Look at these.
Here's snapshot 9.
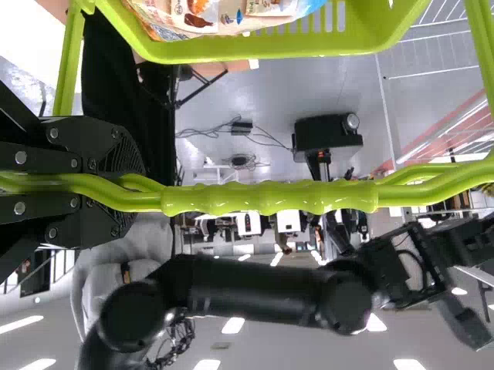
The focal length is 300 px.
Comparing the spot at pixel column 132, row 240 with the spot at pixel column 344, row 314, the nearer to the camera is the spot at pixel column 344, row 314.
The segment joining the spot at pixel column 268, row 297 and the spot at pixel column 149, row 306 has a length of 6 inches.
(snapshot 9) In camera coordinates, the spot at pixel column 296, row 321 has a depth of 15 inches.
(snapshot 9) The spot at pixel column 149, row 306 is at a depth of 14 inches.
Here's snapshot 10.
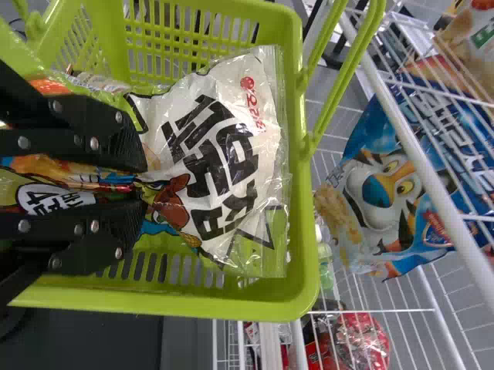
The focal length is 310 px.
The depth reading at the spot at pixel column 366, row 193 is 18 inches.
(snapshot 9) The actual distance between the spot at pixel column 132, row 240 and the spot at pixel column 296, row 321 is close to 36 inches.
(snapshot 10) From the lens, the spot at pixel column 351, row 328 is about 21 inches away.
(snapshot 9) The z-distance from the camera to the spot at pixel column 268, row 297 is 15 inches.
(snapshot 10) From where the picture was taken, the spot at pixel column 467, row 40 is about 16 inches away.
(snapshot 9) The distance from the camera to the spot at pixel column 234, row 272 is 16 inches.
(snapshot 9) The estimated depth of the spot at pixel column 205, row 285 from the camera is 15 inches.
